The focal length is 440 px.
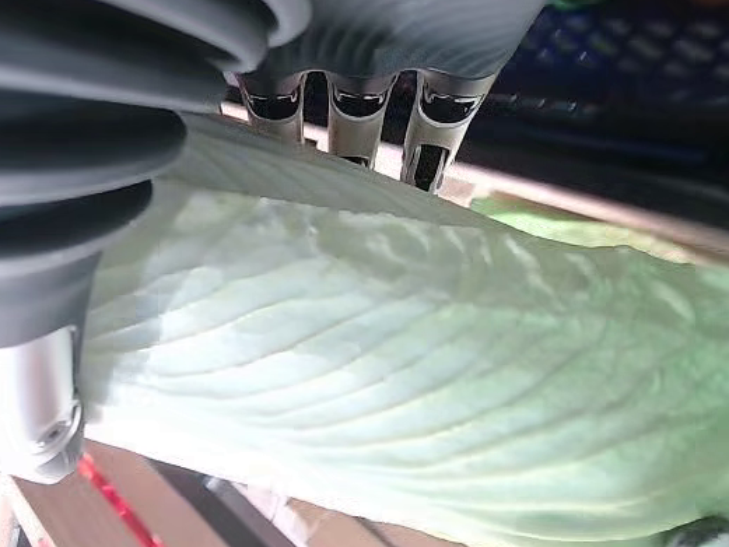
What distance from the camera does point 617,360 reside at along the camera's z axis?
10.8 cm

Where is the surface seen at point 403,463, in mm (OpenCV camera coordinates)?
(9, 45, 102)

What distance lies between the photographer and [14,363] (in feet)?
0.205

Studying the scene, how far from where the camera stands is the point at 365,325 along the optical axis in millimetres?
92

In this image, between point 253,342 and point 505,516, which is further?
point 505,516

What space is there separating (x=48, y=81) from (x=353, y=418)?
8.0 centimetres

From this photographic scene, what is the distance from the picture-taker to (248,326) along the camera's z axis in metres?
0.089

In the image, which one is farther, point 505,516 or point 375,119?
point 375,119

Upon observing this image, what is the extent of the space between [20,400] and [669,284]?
0.142 m

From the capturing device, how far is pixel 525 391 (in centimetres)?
10.2

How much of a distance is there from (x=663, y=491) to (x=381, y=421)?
7.4 cm

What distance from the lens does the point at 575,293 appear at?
109 mm

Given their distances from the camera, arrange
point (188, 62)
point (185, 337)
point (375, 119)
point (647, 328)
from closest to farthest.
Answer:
point (188, 62), point (185, 337), point (647, 328), point (375, 119)

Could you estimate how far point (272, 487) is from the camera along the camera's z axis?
0.109m

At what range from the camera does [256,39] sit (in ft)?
0.196

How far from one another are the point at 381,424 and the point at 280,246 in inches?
1.78

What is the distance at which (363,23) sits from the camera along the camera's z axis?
87mm

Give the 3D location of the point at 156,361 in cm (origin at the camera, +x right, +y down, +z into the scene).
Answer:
(-4.5, 1.9, 9.0)

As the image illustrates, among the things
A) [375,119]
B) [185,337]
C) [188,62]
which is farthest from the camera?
[375,119]

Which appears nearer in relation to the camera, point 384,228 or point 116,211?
point 116,211

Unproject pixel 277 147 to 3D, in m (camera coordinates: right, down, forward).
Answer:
(-0.019, -0.028, 0.100)

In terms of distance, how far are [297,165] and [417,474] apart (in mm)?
77
